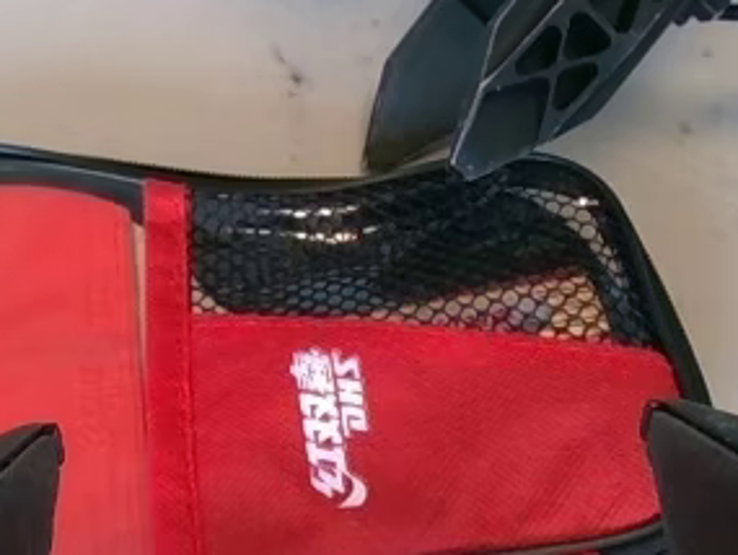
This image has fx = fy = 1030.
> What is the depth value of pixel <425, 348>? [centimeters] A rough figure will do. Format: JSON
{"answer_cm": 25}
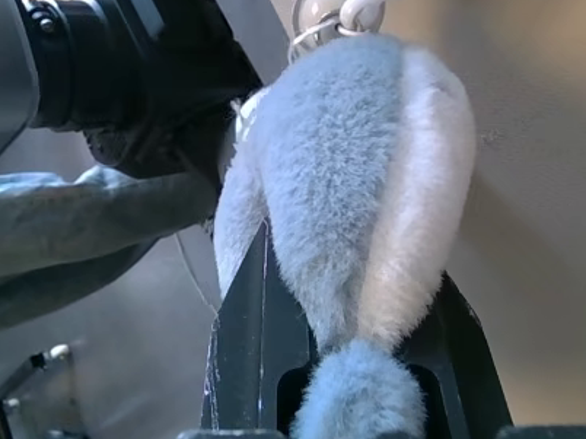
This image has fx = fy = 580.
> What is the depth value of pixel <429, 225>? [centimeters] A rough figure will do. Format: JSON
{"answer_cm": 8}
